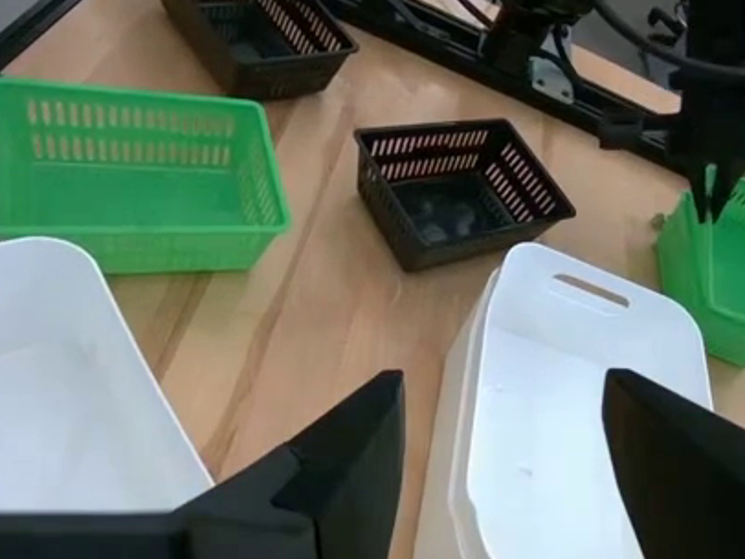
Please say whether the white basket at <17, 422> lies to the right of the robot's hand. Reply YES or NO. NO
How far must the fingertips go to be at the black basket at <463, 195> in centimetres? About 41.1 cm
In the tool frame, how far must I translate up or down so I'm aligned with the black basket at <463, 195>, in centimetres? 4.5 cm down
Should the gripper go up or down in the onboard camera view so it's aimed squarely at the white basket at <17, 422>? Down
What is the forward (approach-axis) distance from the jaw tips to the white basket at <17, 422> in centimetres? About 15.0 cm
